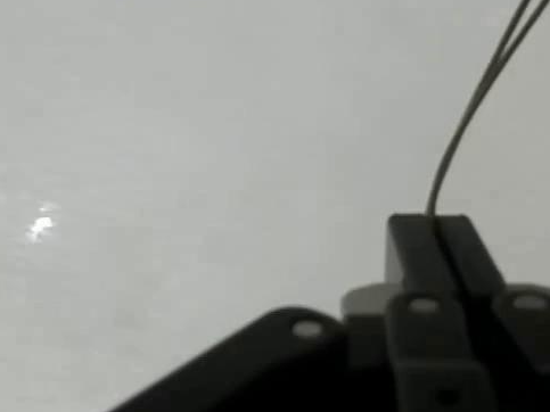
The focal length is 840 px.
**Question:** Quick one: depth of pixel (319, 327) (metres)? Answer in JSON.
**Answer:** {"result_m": 0.121}

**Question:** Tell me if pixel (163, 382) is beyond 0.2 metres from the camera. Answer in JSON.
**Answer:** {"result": false}

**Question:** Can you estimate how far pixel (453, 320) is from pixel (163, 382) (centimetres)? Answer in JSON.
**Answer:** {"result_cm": 4.4}

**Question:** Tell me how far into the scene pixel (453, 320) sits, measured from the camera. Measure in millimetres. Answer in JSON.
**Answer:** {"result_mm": 125}

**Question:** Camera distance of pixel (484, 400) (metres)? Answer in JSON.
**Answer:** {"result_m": 0.098}

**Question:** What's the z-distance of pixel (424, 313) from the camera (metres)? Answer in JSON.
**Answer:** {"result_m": 0.127}

